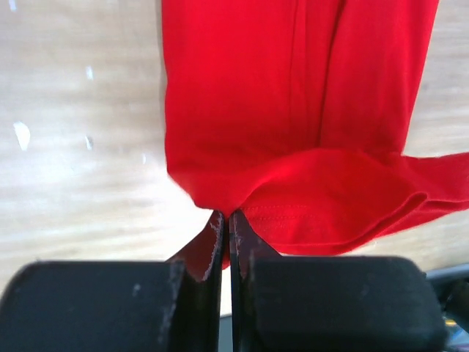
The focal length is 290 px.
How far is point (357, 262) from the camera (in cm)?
3.4
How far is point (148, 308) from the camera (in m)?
0.030
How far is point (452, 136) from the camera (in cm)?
31.8
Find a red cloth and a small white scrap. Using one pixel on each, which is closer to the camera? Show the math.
Red cloth: pixel (290, 94), depth ≈ 25.1 cm
Small white scrap: pixel (23, 135), depth ≈ 21.8 cm
Compare the depths: 21.8 < 25.1
Closer: small white scrap
